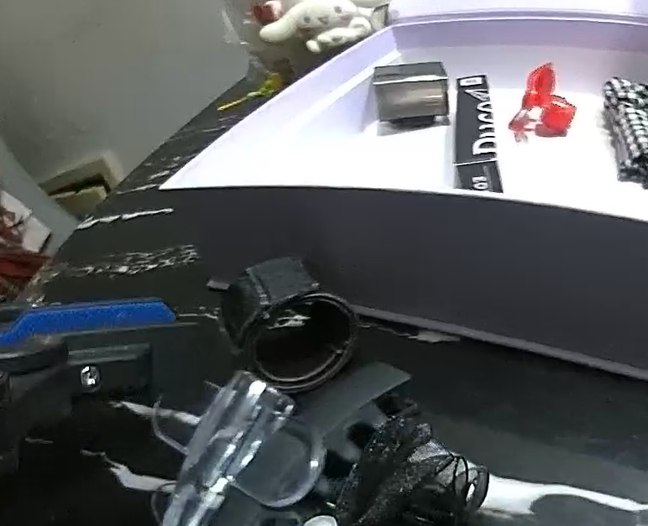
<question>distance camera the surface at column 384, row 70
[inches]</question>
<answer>12.4 inches</answer>
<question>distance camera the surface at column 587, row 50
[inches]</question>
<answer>10.9 inches</answer>
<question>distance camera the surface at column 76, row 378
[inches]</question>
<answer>4.4 inches</answer>
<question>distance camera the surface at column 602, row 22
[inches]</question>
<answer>10.2 inches</answer>
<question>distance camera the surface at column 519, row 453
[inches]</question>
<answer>5.2 inches</answer>
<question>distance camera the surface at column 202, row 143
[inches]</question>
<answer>17.5 inches</answer>
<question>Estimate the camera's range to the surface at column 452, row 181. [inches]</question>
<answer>9.9 inches</answer>
